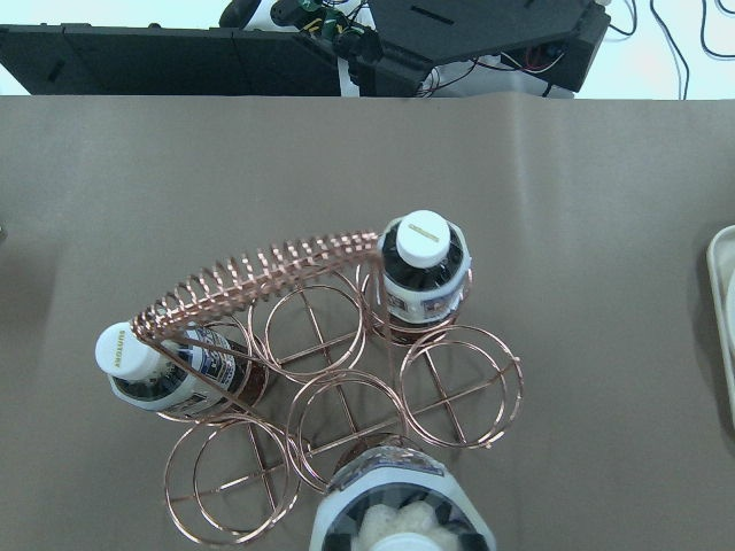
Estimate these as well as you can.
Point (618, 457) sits 18.5 in from the camera.
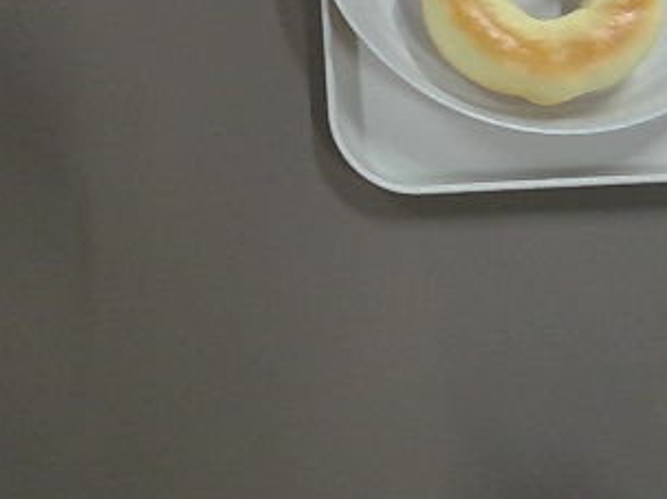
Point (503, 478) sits 16.0 in from the camera.
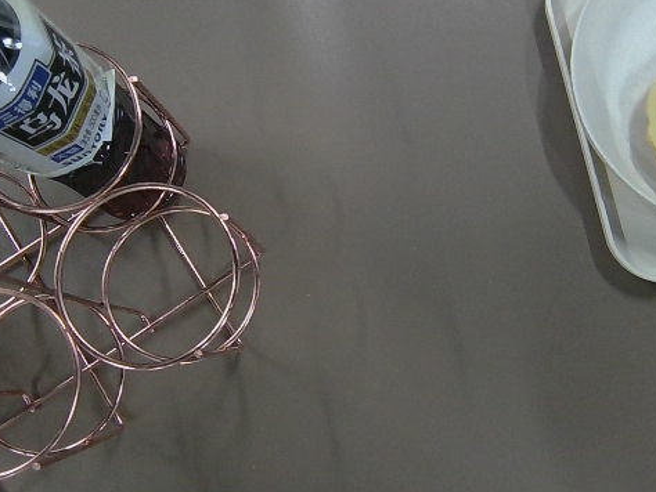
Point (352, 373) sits 15.8 in from the camera.
